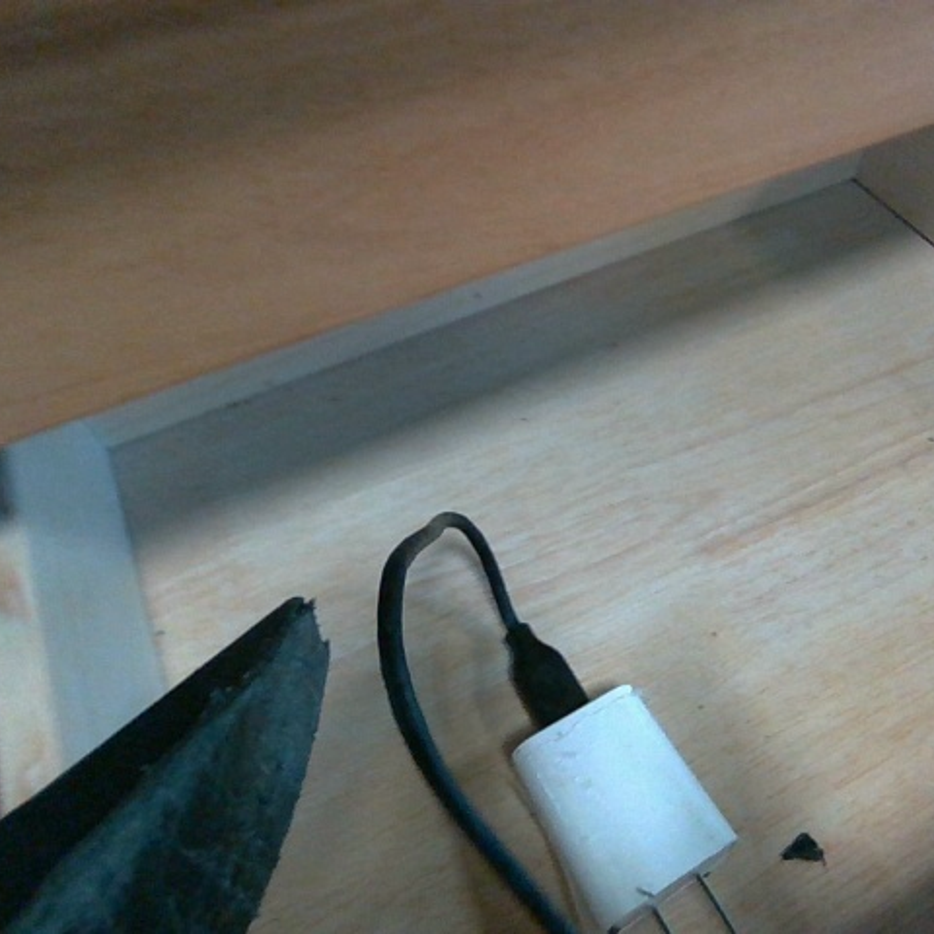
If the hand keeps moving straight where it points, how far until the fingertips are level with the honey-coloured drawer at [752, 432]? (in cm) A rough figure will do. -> The forward distance from the fingertips along the approach axis to the honey-coloured drawer at [752, 432] is 18 centimetres.
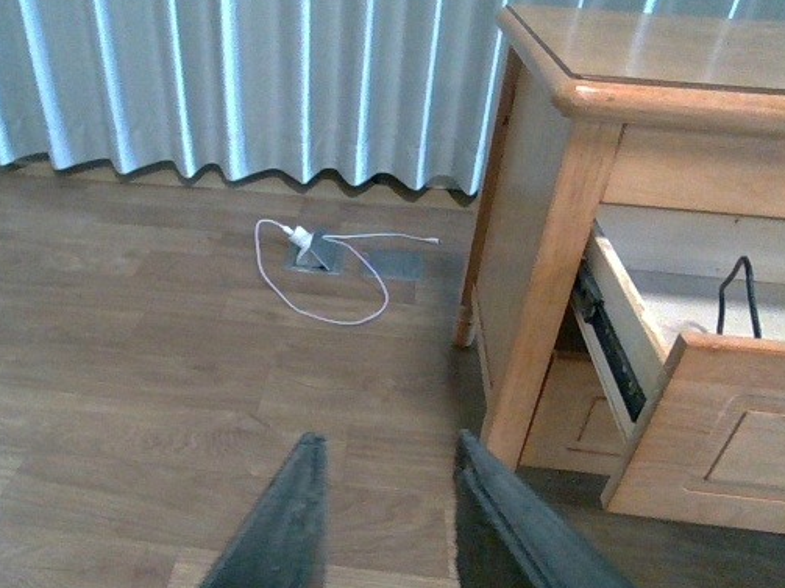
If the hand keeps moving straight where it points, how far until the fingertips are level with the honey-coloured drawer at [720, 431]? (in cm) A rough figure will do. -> The forward distance from the fingertips along the approach axis to the honey-coloured drawer at [720, 431] is 21 centimetres.
